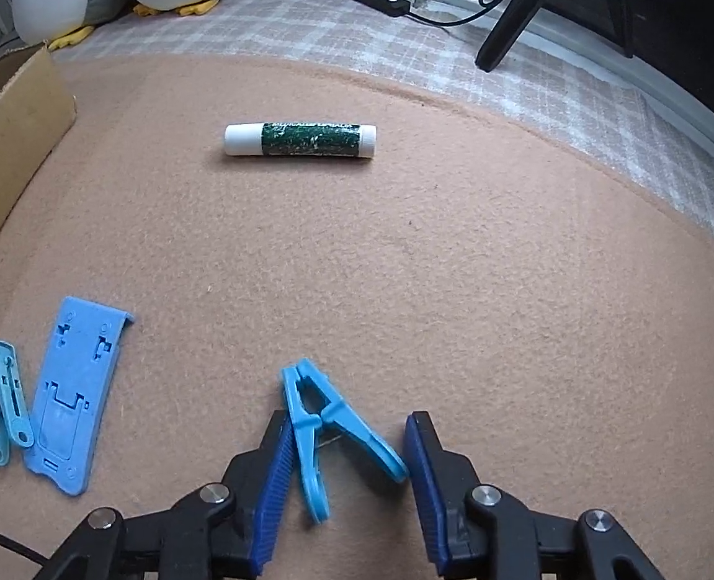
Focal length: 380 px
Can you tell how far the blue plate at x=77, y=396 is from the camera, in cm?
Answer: 11.6 cm
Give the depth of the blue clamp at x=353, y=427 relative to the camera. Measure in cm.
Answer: 11.4 cm
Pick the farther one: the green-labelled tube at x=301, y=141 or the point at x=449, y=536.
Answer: The green-labelled tube at x=301, y=141
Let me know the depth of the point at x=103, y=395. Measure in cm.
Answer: 11.8 cm
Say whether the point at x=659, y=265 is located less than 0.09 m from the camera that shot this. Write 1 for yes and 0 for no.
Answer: 0
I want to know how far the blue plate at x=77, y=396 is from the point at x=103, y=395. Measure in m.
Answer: 0.013 m
